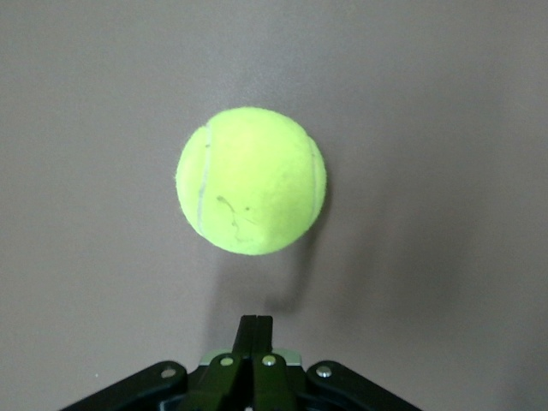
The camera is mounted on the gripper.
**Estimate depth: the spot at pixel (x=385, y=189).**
173 mm

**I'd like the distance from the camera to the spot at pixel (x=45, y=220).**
188 mm

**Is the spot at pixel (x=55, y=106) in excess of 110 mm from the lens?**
Yes

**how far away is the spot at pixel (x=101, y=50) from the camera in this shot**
176 mm

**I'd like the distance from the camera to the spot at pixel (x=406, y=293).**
178 mm

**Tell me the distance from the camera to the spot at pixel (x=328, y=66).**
169 mm

